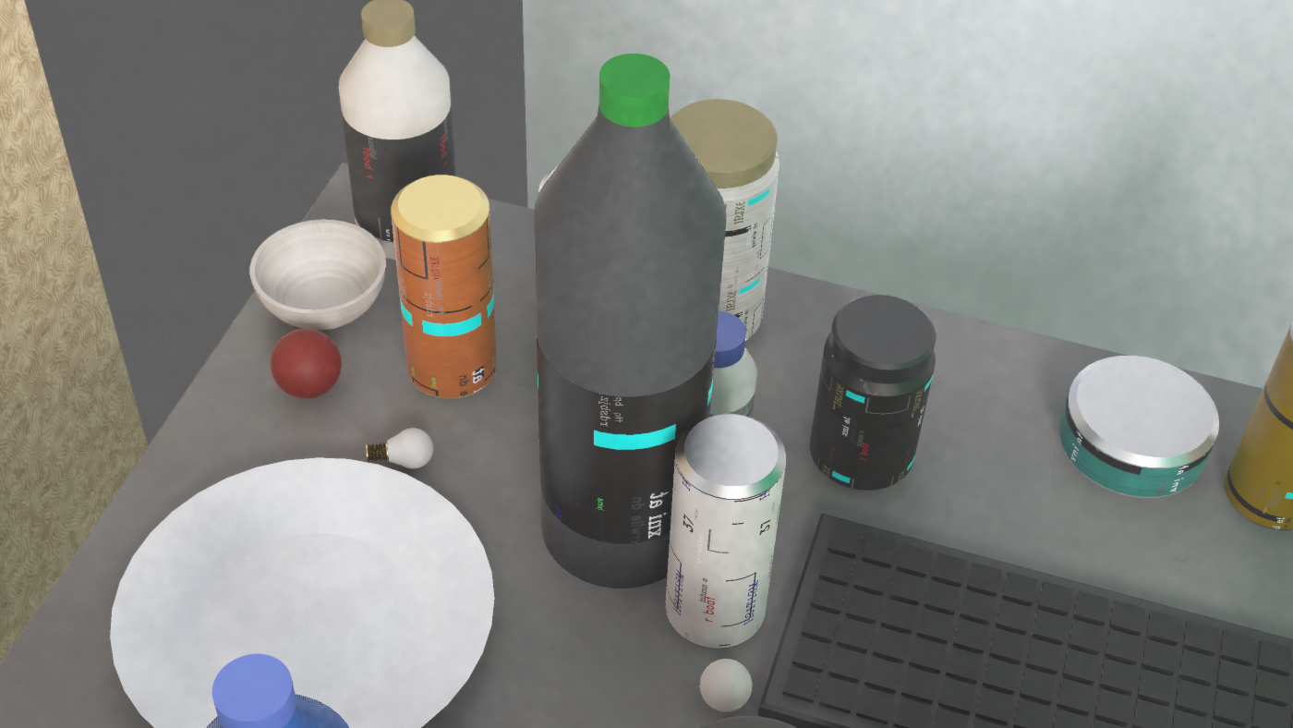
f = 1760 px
pixel [3, 319] distance from viewpoint:
124.8 centimeters
measured depth of the can at [445, 285]:
95.8 centimeters
the jar at [873, 392] depth from viewpoint:
92.9 centimeters
the plate at [307, 594] z-depth:
93.0 centimeters
viewer distance to the ball at [306, 363]:
100.0 centimeters
depth reading for pixel [90, 281]:
135.2 centimeters
farther from lens, pixel [533, 317] or pixel [554, 613]:
Pixel [533, 317]
real distance the jar at [873, 392] to the can at [445, 285]:
23.9 centimeters
